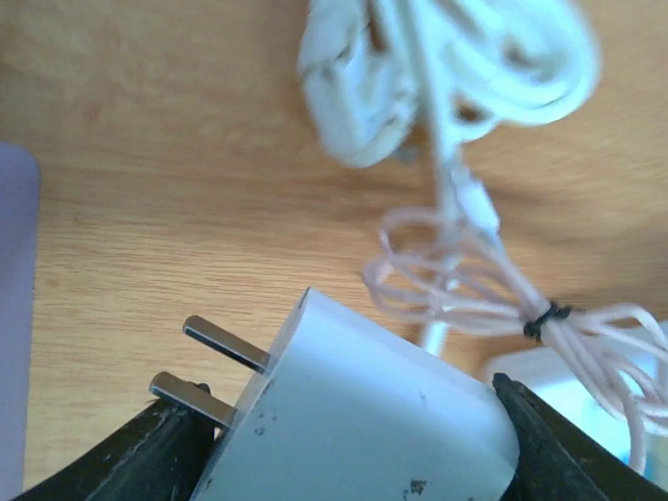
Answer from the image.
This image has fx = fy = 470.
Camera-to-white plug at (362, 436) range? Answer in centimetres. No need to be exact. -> 7cm.
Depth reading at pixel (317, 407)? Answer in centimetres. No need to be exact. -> 7cm.
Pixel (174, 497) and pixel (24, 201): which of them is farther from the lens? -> Pixel (24, 201).
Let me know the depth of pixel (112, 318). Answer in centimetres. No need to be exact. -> 15cm.
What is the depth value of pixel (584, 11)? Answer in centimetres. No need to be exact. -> 18cm.
